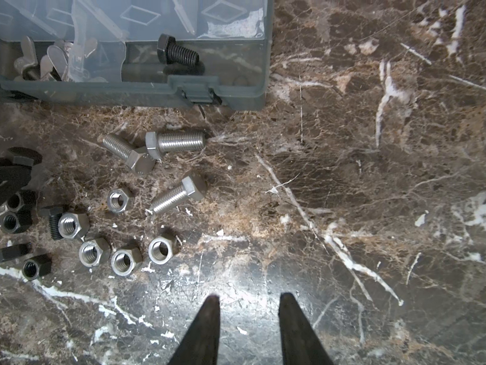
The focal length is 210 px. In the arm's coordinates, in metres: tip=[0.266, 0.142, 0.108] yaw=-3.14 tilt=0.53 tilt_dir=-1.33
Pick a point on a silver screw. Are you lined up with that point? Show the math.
Silver screw: at (193, 186)
Going straight down, the gripper lands at: (265, 251)
Offset right in the image ≈ -0.060 m
Offset up in the image ≈ 0.054 m
Image right, in the arm's axes = (cos(yaw), sin(yaw)) = (cos(-3.14), sin(-3.14)) = (-1.000, -0.002)
Image up, in the arm's axes = (-sin(yaw), cos(yaw)) = (0.002, -1.000)
Move = offset right × image right + offset up × image up = -0.060 × (-1.000, -0.002) + 0.054 × (0.002, -1.000) = (0.060, -0.054) m
Goal = tip + move = (0.266, 0.142) + (0.060, -0.054) = (0.326, 0.088) m
Length of the move = √(0.060² + (-0.054)²) = 0.081 m
Lined up (within 0.02 m)? 0.081 ≥ 0.02, so no
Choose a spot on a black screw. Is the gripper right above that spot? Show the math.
Black screw: at (172, 53)
Going straight down, the gripper lands at: (265, 251)
Offset right in the image ≈ -0.083 m
Offset up in the image ≈ 0.166 m
Image right, in the arm's axes = (cos(yaw), sin(yaw)) = (cos(-3.14), sin(-3.14)) = (-1.000, -0.002)
Image up, in the arm's axes = (-sin(yaw), cos(yaw)) = (0.002, -1.000)
Move = offset right × image right + offset up × image up = -0.083 × (-1.000, -0.002) + 0.166 × (0.002, -1.000) = (0.083, -0.166) m
Goal = tip + move = (0.266, 0.142) + (0.083, -0.166) = (0.349, -0.024) m
Length of the move = √(0.083² + (-0.166)²) = 0.186 m
Lined up (within 0.02 m)? 0.186 ≥ 0.02, so no
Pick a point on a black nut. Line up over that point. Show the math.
Black nut: at (37, 266)
Going straight down, the gripper lands at: (265, 251)
Offset right in the image ≈ -0.228 m
Offset up in the image ≈ -0.021 m
Image right, in the arm's axes = (cos(yaw), sin(yaw)) = (cos(-3.14), sin(-3.14)) = (-1.000, -0.002)
Image up, in the arm's axes = (-sin(yaw), cos(yaw)) = (0.002, -1.000)
Move = offset right × image right + offset up × image up = -0.228 × (-1.000, -0.002) + (-0.021) × (0.002, -1.000) = (0.228, 0.021) m
Goal = tip + move = (0.266, 0.142) + (0.228, 0.021) = (0.494, 0.163) m
Length of the move = √(0.228² + 0.021²) = 0.229 m
Already lined up (within 0.02 m)? 0.229 ≥ 0.02, so no
